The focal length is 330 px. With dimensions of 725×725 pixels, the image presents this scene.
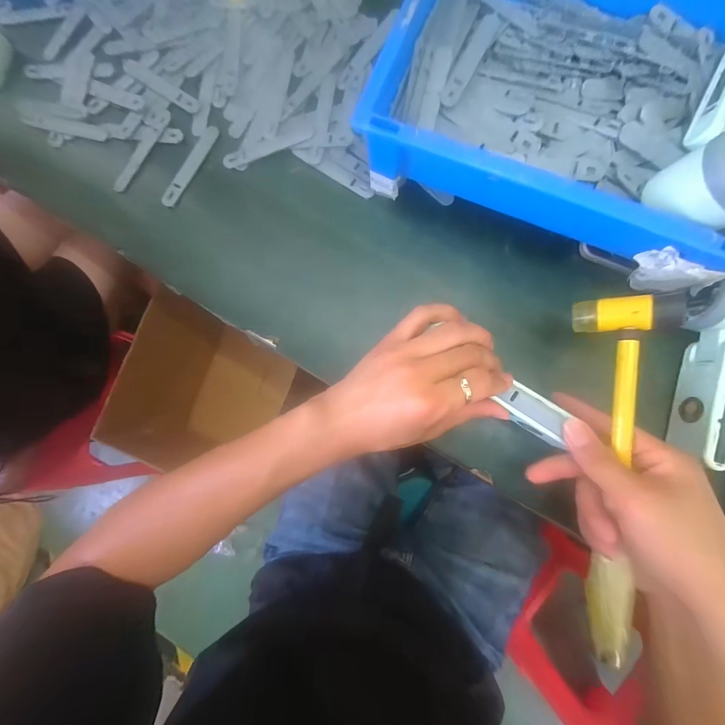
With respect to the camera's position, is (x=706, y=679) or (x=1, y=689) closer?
(x=1, y=689)

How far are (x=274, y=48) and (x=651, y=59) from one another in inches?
13.10

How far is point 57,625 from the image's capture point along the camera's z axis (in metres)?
0.211

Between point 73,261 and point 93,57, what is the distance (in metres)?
0.307

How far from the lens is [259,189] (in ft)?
1.090

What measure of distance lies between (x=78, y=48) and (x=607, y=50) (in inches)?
19.87

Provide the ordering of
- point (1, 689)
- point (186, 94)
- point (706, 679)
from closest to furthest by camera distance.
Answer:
point (1, 689)
point (706, 679)
point (186, 94)

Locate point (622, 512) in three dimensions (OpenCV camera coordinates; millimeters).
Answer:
(174, 100, 223)

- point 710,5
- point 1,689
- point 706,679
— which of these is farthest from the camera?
point 710,5

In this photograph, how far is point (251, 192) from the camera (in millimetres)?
333

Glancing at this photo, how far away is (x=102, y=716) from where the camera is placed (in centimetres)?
21.4

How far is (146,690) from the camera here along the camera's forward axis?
9.26 inches

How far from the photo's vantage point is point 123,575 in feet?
0.816

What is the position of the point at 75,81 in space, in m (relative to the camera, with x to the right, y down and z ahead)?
(-0.297, -0.290, 0.346)

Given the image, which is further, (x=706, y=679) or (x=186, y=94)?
(x=186, y=94)

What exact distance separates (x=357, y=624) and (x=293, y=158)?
49.4cm

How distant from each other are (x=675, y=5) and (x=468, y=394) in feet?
1.182

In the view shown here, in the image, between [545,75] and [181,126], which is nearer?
[545,75]

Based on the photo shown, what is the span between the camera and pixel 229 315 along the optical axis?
0.320 m

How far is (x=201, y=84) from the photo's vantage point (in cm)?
33.9

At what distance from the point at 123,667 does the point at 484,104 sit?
498mm

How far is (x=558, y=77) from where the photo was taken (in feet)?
0.890

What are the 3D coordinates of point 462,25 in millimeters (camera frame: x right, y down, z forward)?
(85, -285, 283)
